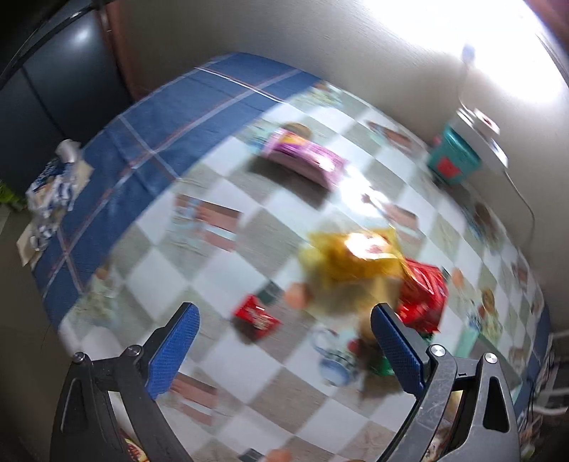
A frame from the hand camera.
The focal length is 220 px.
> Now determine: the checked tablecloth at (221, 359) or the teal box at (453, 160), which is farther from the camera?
The teal box
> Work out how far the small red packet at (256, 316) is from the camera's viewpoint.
20.0 centimetres
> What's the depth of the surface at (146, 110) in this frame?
30.8 centimetres
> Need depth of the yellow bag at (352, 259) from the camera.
20.1 centimetres
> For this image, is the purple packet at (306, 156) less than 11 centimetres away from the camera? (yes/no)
No
